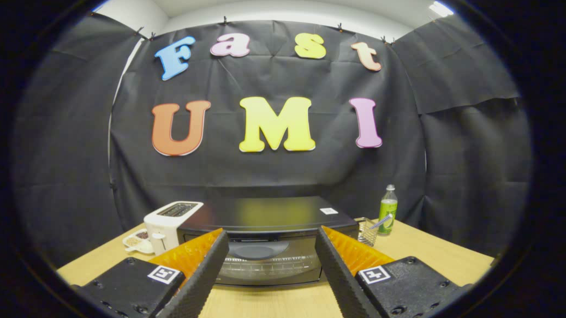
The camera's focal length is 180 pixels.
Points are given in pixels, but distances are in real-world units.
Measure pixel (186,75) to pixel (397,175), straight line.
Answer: Roughly 1268 mm.
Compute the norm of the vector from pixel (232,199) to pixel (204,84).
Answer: Roughly 686 mm.
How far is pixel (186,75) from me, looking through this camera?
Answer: Roughly 760 mm.
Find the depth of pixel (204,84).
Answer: Roughly 768 mm.
